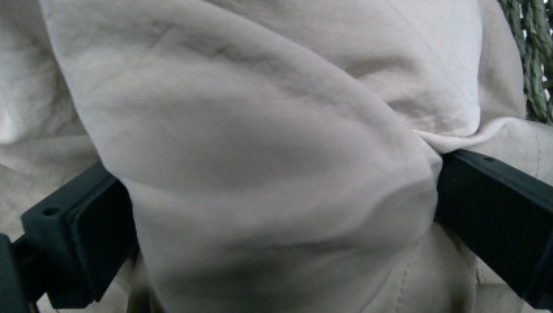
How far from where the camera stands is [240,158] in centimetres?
6.6

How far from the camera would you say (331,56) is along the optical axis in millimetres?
72

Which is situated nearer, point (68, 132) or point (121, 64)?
point (121, 64)

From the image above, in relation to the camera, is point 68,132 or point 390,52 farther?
point 68,132

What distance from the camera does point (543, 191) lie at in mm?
69

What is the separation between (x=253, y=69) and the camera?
0.214 feet

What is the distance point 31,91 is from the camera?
9.0 centimetres

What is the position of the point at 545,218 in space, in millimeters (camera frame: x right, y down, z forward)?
(61, 14, 63)

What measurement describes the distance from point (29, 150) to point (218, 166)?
2.84 inches

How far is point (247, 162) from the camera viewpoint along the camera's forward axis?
67mm

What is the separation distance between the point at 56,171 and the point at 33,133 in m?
0.01

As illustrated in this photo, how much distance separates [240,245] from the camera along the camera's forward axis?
0.07 m

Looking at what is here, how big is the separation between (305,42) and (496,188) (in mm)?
62

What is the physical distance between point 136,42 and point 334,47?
1.86 inches

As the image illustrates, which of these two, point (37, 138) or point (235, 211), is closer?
point (235, 211)

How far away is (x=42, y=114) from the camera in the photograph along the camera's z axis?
9.1 centimetres

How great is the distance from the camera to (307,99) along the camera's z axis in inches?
2.65

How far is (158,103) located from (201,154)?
1.5 cm

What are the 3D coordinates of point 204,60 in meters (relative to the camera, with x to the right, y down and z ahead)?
(-0.016, -0.022, 0.064)

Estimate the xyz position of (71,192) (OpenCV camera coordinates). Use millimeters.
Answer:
(-50, 9, 69)
